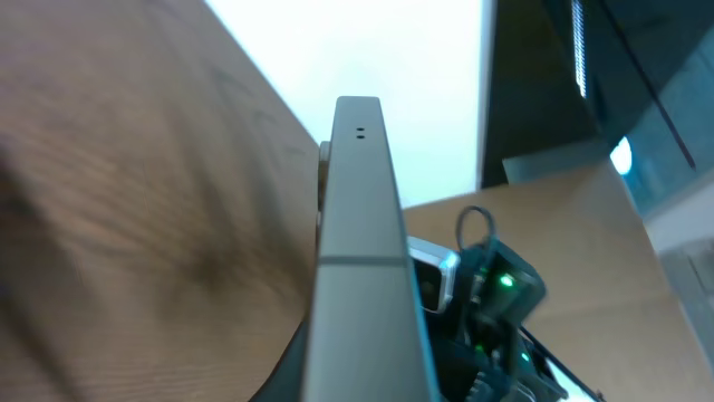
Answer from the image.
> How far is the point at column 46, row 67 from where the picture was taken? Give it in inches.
It's about 9.5 in away.
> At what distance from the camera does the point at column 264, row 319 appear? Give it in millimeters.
Somewhere near 441 mm.
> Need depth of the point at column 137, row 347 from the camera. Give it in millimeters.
The point at column 137, row 347 sits about 260 mm away.
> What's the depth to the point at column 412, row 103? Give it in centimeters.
About 74.0 cm.
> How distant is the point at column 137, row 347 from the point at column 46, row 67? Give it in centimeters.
Estimated: 20.3 cm.
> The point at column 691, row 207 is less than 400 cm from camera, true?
Yes
